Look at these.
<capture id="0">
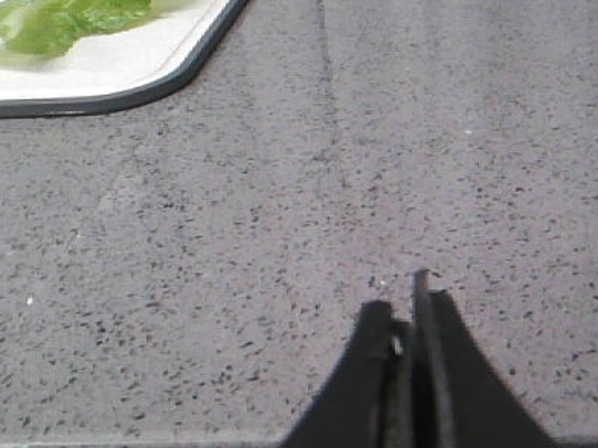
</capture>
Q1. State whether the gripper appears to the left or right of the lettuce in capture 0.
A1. right

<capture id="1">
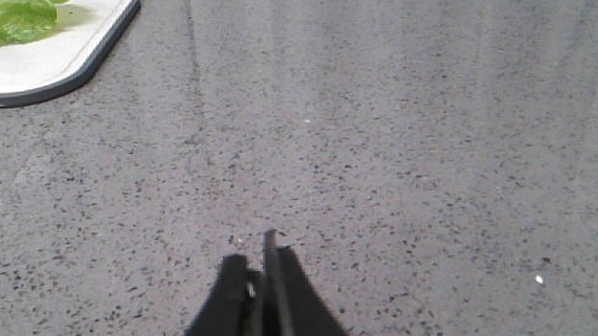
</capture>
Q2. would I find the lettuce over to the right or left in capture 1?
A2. left

